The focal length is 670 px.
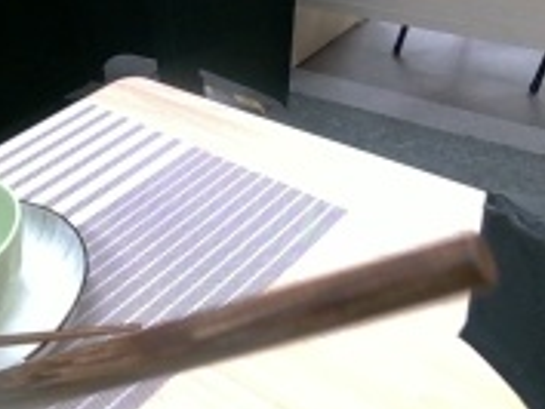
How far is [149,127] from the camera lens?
587 millimetres

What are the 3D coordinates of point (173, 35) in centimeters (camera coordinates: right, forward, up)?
(-26.2, 174.5, 44.9)

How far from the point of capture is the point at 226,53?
166.6 centimetres

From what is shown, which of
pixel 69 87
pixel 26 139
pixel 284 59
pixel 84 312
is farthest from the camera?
pixel 69 87

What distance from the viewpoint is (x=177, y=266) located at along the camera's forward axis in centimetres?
44.3

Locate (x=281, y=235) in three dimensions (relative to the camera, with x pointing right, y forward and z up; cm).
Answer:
(0.5, 46.4, -2.1)

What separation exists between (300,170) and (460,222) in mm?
123

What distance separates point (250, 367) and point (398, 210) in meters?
0.166

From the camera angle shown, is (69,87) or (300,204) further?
(69,87)

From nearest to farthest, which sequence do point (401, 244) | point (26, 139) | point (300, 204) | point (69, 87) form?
point (401, 244)
point (300, 204)
point (26, 139)
point (69, 87)

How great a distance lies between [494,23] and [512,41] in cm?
5.8

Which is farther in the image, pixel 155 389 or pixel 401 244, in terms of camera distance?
pixel 401 244

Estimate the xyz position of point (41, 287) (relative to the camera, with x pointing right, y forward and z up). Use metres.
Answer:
(-0.150, 0.421, -0.055)

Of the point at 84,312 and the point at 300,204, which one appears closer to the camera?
the point at 84,312

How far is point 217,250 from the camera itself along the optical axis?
45.3cm

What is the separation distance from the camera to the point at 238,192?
1.654 ft

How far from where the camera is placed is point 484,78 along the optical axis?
1972 millimetres

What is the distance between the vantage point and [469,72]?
6.593 feet

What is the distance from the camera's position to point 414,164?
65.63 inches

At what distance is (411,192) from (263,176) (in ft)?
0.354

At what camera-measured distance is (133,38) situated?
1797 millimetres

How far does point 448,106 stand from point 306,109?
371 mm

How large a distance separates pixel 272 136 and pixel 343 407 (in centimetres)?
26.6
